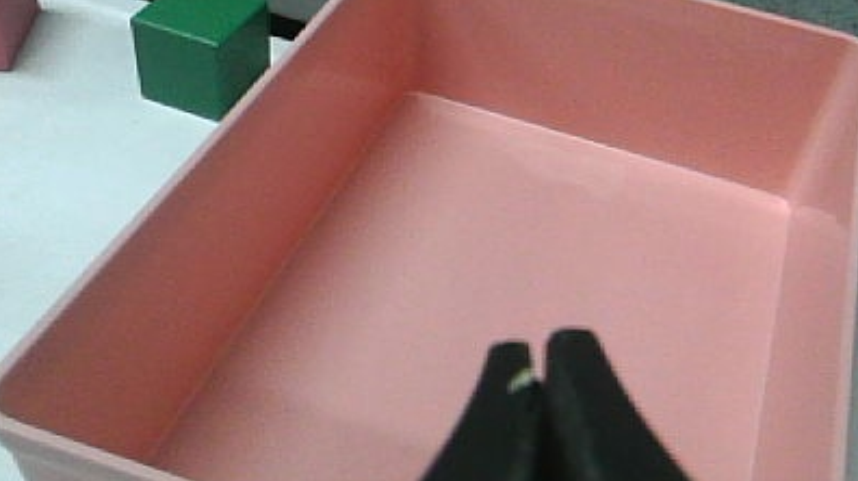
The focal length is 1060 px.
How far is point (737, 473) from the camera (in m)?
0.423
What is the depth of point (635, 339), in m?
0.469
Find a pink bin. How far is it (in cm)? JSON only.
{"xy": [835, 282], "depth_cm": 39.9}
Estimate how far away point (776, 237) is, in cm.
53.4
